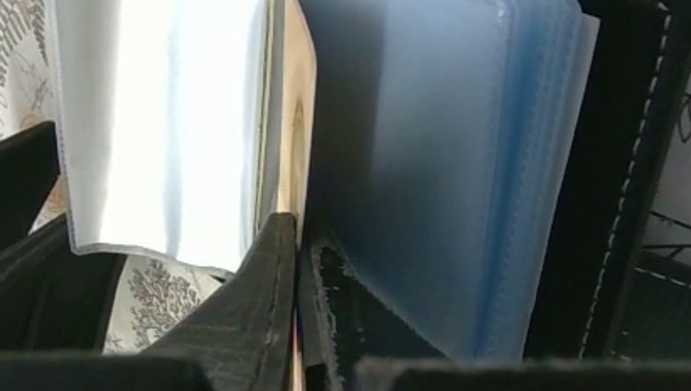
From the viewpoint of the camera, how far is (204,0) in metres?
0.16

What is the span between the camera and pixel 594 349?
121mm

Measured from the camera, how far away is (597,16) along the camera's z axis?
10.2 centimetres

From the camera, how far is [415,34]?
115mm

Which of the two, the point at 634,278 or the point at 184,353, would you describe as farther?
the point at 634,278

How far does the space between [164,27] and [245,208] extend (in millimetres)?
48

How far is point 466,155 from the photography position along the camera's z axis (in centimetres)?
11.3

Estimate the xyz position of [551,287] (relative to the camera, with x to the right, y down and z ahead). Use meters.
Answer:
(0.033, 0.015, 0.122)

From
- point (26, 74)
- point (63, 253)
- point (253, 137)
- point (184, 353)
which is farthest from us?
point (26, 74)

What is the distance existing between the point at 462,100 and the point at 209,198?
0.293ft

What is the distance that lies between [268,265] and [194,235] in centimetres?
8.0

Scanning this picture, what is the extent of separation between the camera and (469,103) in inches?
4.32

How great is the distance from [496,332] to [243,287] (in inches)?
1.82

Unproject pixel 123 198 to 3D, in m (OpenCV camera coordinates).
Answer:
(-0.058, 0.000, 0.188)

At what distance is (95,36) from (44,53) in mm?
85

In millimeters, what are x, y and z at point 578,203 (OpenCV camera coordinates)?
(36, 1, 114)

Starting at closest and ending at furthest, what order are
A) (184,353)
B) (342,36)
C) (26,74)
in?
(184,353) < (342,36) < (26,74)

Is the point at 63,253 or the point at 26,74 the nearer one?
the point at 63,253

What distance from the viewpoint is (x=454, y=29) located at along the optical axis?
108 mm

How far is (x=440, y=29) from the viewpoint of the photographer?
11.0cm

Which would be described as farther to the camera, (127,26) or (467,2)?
(127,26)

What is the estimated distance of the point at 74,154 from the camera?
0.18 m

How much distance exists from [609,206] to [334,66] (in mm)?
52
